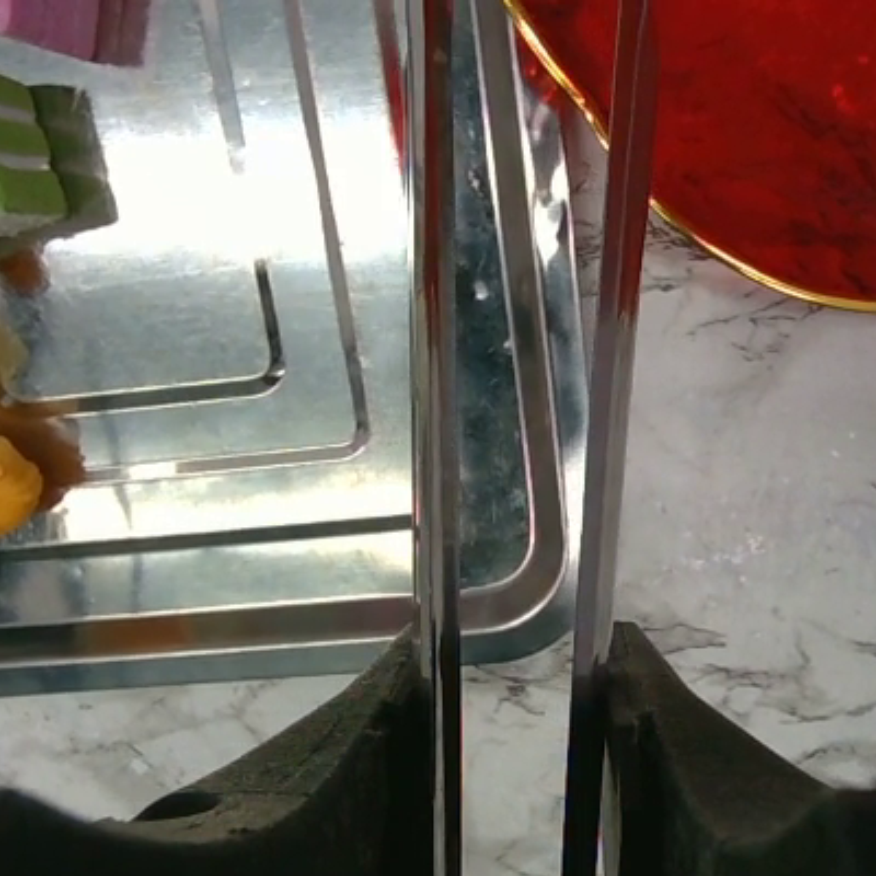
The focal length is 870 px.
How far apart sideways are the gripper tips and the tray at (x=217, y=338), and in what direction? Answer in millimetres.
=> Close to 88 millimetres left.
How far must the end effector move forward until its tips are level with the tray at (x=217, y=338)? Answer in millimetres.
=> 116 millimetres or so.
